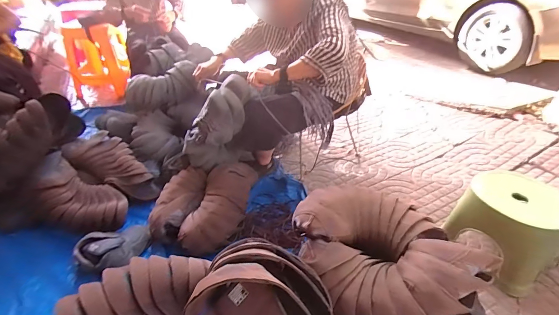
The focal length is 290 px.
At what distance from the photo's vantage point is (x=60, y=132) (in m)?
1.485

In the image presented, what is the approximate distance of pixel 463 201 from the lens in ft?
3.164

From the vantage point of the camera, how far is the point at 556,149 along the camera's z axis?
55.60 inches

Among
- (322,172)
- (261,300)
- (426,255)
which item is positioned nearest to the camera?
(261,300)

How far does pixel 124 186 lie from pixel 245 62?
85.7 centimetres

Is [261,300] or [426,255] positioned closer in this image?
[261,300]

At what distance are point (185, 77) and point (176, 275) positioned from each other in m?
1.146

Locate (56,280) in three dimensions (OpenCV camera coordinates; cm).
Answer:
(-85.1, 47.0, 112.1)

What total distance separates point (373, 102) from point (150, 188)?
1656 millimetres

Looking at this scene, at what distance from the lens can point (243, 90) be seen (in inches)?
42.12

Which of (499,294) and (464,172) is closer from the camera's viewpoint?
(499,294)

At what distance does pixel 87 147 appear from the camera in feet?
4.896

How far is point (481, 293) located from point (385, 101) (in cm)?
160.6

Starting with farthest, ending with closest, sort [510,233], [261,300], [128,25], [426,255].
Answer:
[128,25] → [510,233] → [426,255] → [261,300]

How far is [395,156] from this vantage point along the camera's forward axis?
1.566 meters

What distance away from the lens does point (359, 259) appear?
2.295 ft

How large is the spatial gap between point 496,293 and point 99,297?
41.27 inches

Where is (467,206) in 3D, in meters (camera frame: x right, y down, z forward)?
(0.607, 0.157, 0.950)

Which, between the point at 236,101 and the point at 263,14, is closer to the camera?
the point at 236,101

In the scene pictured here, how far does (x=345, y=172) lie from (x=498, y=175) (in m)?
0.638

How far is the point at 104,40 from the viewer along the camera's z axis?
2.381m

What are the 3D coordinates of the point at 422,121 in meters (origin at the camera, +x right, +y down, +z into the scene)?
(0.905, -0.226, 1.865)

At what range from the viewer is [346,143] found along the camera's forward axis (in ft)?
5.565
